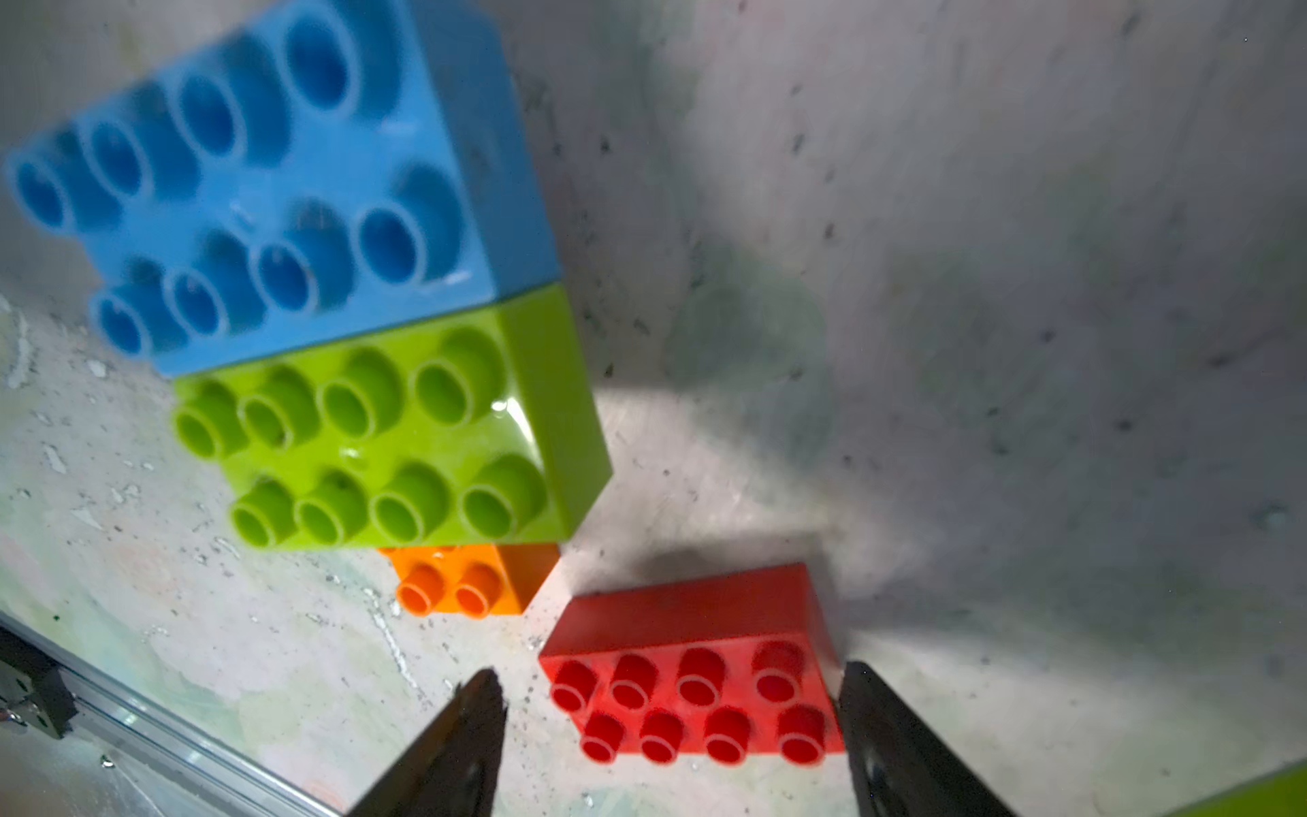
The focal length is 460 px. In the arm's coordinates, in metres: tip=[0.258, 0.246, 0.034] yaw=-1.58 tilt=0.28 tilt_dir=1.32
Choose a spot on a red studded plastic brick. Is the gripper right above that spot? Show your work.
Red studded plastic brick: at (693, 679)
Where the gripper would land: (663, 682)
Offset right in the image ≈ 0.006 m
Offset up in the image ≈ 0.003 m
Image right, in the arm's axes = (cos(yaw), sin(yaw)) = (cos(-1.58), sin(-1.58)) = (-0.009, -1.000)
Image up, in the arm's axes = (-sin(yaw), cos(yaw)) = (1.000, -0.009)
Move = offset right × image right + offset up × image up = 0.006 × (-0.009, -1.000) + 0.003 × (1.000, -0.009) = (0.003, -0.006) m
New position = tip + move = (0.258, 0.246) + (0.003, -0.006) = (0.261, 0.240) m
Length of the move = √(0.003² + (-0.006)²) = 0.007 m
Lined up (within 0.02 m)? 0.007 < 0.02, so yes
